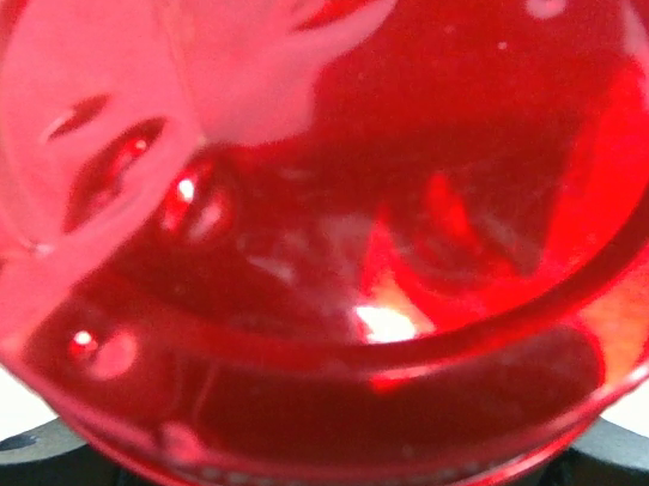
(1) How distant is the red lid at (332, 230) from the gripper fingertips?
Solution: 0.102 m.
